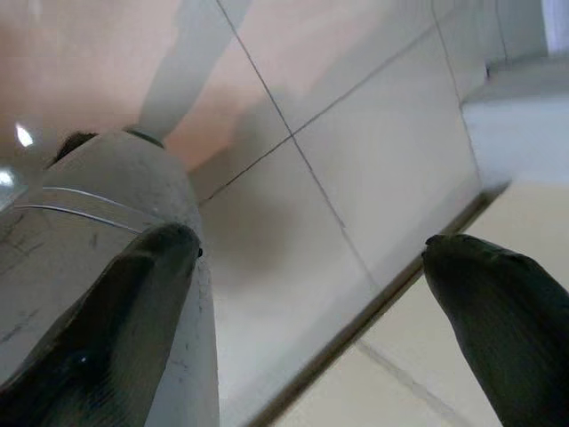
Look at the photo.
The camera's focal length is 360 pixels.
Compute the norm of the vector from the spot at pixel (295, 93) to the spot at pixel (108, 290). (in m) 0.627 meters
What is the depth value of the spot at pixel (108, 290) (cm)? Its depth is about 6.6 centimeters.
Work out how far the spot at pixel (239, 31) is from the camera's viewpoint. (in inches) The depth is 22.6 inches.
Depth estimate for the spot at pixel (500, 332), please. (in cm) The camera is 7.2 centimeters from the spot at pixel (500, 332).
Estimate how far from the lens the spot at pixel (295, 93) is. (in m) About 0.649 meters from the camera.
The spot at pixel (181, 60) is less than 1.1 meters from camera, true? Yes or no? yes
